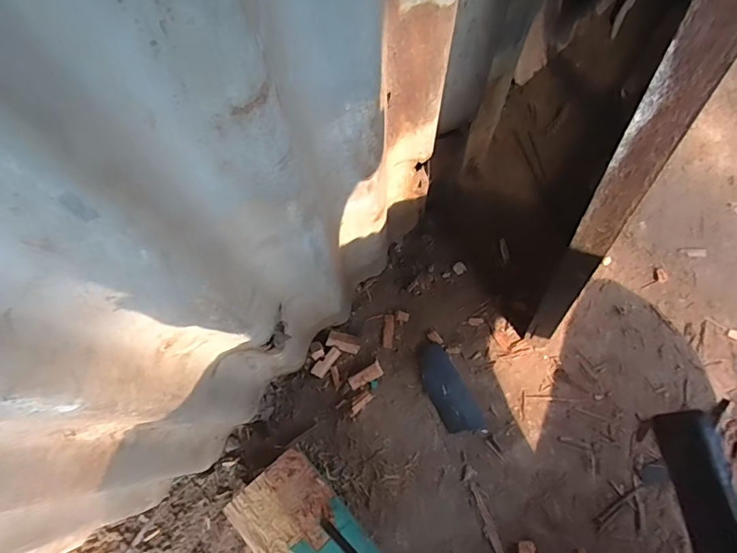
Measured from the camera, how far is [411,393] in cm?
57.8

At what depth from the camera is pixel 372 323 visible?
60.8 centimetres

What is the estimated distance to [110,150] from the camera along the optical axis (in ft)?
0.525

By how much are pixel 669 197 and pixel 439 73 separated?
0.499 m

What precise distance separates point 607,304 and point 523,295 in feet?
0.352

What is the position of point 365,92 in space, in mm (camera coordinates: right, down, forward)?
(-2, -107, 281)

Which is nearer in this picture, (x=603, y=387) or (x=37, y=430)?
(x=37, y=430)

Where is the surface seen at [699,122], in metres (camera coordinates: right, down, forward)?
(0.502, -0.233, 0.733)

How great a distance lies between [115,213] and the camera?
170mm

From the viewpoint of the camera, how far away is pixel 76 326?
0.694 ft

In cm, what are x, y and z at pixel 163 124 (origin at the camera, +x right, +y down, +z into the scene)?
(-7.8, -5.8, 18.4)

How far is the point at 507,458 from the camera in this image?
0.557m

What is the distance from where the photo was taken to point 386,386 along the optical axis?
580 mm

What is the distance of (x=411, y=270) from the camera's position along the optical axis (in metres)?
0.628

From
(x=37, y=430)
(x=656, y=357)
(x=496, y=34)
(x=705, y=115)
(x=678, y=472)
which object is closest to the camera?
(x=37, y=430)

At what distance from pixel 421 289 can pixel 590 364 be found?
22.8 cm

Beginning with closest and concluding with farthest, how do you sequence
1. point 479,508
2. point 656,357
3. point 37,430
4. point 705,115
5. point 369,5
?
point 369,5 < point 37,430 < point 479,508 < point 656,357 < point 705,115

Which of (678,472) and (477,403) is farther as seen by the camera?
(477,403)

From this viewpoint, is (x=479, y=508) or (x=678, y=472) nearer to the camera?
(x=678, y=472)

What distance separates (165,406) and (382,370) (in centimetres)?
30.9

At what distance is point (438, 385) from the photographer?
0.577 metres

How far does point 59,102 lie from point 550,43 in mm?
792

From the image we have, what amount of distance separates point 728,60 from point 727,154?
2.070 feet
